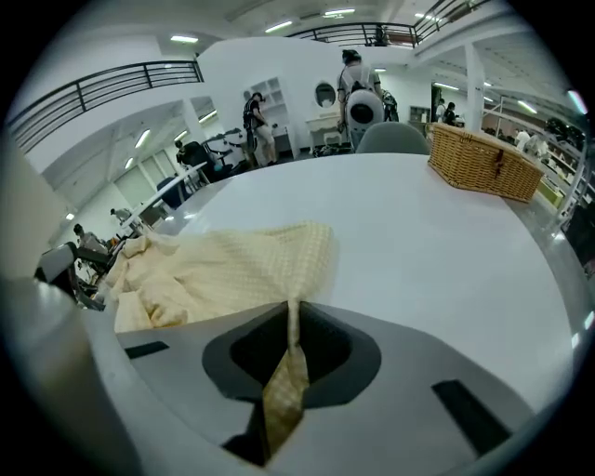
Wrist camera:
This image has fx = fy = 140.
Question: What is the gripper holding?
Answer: A pale yellow cloth

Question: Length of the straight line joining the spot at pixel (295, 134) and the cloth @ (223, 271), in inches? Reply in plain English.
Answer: Roughly 150.1 in in a straight line.

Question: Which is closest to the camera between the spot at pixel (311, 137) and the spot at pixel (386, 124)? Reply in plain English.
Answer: I'd say the spot at pixel (386, 124).

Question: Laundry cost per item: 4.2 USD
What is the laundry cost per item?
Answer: The laundry cost is 4.2 USD per item.

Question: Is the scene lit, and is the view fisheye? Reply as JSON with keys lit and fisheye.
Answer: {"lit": true, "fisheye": true}

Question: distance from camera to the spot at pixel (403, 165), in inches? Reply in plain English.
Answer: Maybe 10.4 in.

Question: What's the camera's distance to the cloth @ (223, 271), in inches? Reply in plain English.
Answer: It's about 5.2 in away.

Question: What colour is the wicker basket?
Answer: The wicker basket is golden brown.

